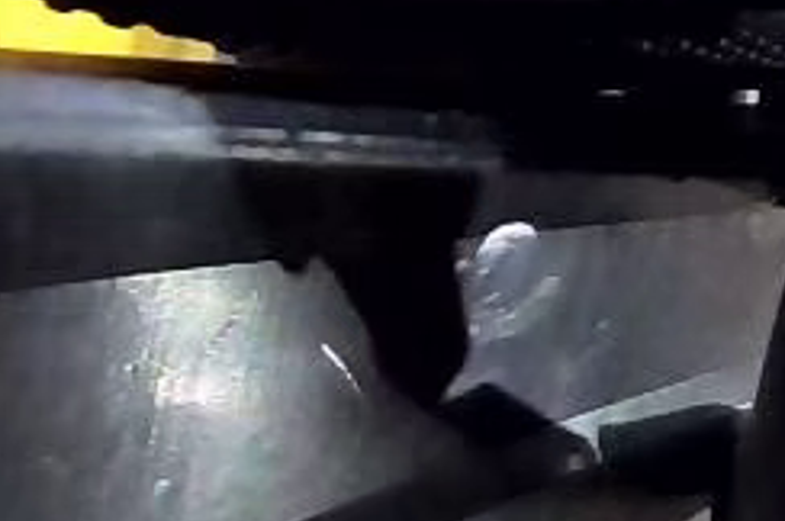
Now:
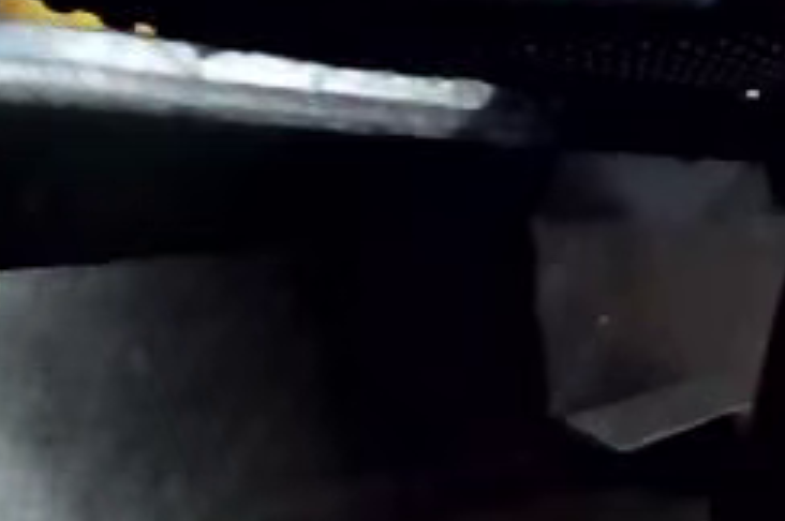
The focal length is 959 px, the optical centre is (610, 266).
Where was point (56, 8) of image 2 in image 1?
on the gripper
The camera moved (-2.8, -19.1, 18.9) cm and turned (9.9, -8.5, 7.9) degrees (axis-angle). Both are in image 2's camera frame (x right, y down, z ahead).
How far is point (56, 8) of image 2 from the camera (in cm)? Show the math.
In image 1: it moves with the camera, so can't triangulate
Depth by eye ≈ 6.5 cm
